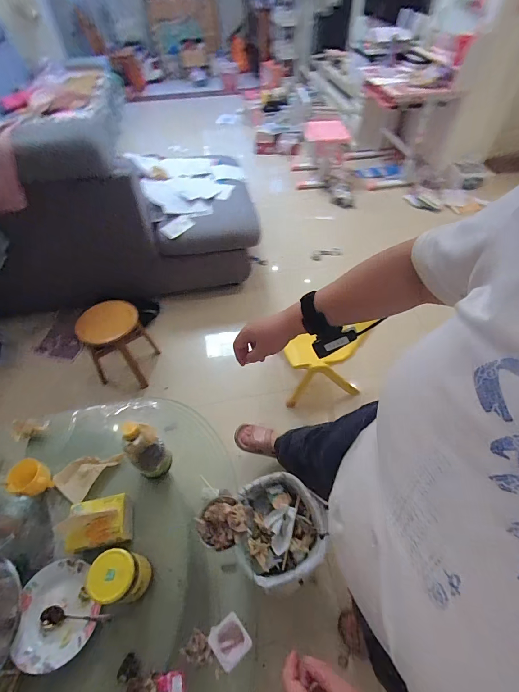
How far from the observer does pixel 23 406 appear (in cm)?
157.3

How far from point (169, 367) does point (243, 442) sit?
0.587 meters

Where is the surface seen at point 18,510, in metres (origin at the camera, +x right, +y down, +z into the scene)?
(-0.703, 0.480, 0.936)

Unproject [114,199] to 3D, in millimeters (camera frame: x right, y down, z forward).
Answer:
(-584, -591, 1292)

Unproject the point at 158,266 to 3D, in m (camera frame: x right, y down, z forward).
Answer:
(-0.505, -0.397, 1.599)

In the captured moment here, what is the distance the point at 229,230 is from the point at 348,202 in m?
1.238

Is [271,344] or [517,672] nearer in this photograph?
[517,672]

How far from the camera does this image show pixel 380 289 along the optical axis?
438 mm

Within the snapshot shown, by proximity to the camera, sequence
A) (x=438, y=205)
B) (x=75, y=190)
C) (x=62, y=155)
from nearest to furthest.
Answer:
(x=62, y=155) < (x=75, y=190) < (x=438, y=205)

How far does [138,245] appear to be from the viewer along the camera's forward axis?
1.474m

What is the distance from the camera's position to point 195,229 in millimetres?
1546

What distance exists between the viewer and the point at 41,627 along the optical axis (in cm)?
63.3

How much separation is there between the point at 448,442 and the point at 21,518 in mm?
1176

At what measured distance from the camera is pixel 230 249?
65.70 inches

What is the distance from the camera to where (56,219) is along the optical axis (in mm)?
1304

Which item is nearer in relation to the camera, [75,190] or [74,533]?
[74,533]

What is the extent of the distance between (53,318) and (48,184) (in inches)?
25.59

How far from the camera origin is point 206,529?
2.320ft

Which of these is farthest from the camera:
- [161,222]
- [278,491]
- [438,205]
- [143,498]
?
[438,205]

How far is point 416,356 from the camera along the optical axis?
253mm

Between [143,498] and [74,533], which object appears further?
[143,498]

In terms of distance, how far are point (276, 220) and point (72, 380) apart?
164.5 cm

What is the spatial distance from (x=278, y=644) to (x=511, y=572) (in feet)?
3.460
